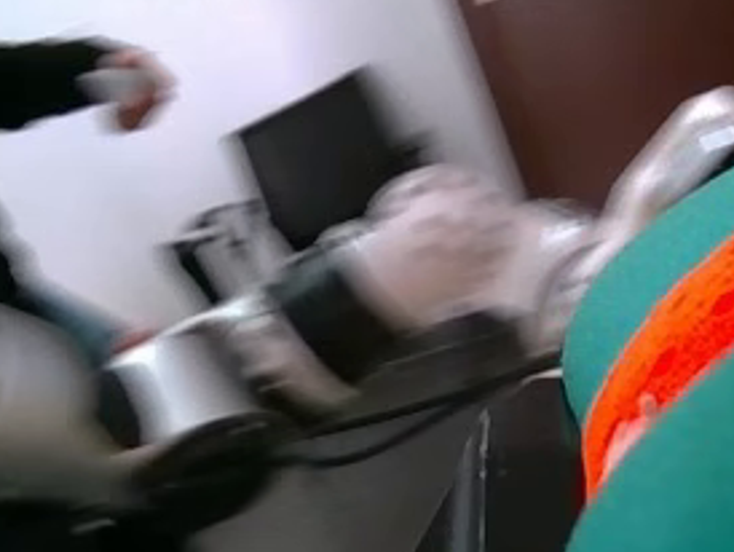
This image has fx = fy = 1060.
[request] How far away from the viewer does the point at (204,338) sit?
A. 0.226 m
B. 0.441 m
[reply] B
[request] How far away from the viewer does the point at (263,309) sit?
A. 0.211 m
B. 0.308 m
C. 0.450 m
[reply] C
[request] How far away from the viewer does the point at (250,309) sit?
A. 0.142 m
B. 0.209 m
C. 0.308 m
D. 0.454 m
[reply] D
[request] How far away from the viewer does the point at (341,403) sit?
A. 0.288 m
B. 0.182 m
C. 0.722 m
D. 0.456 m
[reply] D
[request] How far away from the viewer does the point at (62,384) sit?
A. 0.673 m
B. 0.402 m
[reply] B
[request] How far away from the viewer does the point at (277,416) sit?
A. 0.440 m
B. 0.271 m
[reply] A
